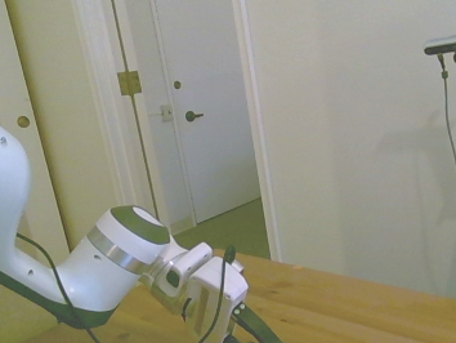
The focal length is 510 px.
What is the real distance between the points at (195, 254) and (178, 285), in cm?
5.0
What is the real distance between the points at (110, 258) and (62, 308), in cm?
8.6
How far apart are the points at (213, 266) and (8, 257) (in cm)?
24.8
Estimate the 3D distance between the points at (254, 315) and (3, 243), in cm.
32.5
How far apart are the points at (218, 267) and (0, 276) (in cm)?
26.1
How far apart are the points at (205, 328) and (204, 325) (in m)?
0.005
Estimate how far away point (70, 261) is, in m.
0.682
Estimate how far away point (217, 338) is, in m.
0.761
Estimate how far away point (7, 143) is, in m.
0.518
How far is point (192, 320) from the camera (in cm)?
78.4
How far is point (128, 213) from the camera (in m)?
0.691
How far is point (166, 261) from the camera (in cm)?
75.3
